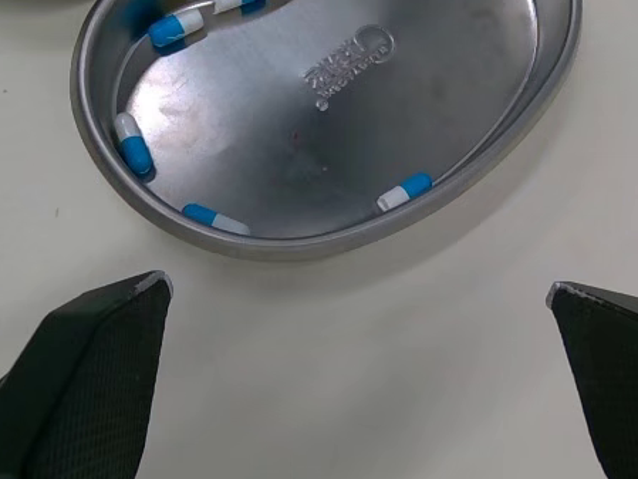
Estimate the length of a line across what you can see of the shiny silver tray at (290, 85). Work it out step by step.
Actual span ~ 14.8 cm
Opposite edges: (73, 85), (557, 85)
Span in the image = 557 - 73 = 484 px
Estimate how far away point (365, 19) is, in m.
0.196
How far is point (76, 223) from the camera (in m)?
0.169
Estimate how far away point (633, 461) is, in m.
0.076
